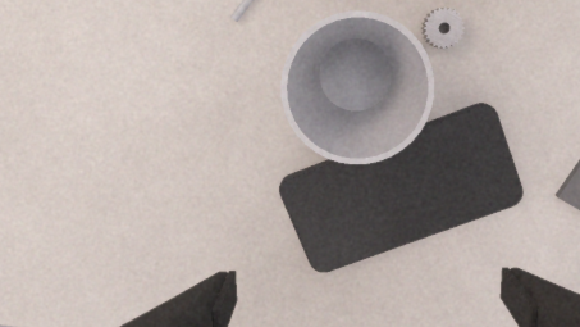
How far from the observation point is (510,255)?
0.359 m

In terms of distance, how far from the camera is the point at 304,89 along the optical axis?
0.296 metres

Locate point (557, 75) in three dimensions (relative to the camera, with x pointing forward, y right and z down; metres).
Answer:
(0.326, 0.171, -0.056)

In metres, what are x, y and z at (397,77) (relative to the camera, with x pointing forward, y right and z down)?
(0.317, 0.065, -0.052)

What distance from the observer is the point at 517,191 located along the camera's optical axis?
1.112ft

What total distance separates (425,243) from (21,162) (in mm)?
283

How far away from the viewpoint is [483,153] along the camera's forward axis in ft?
1.100

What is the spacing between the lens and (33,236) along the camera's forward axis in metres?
0.394

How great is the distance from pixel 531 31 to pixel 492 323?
20.3cm

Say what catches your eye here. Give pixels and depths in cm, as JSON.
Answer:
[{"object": "cup", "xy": [357, 87], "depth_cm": 33.8}, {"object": "gear", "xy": [451, 27], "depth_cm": 31.2}, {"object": "phone", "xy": [403, 190], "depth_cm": 34.7}]

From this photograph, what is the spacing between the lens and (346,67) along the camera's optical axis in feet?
1.102

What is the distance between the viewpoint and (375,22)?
0.254 m

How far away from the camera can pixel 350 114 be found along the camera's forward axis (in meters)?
0.334
